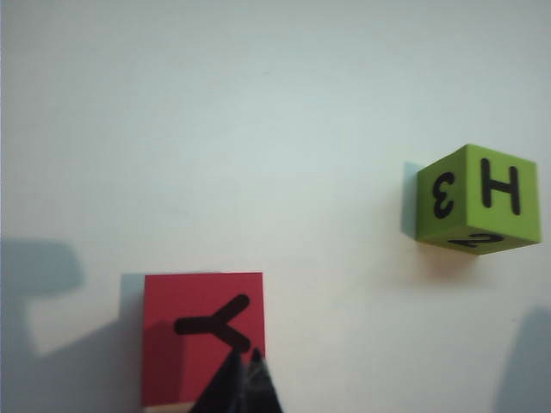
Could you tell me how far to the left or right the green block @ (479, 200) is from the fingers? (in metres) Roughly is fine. right: 0.12 m
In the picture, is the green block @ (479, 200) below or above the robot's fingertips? above
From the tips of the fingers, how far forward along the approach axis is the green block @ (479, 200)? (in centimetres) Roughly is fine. 13 cm
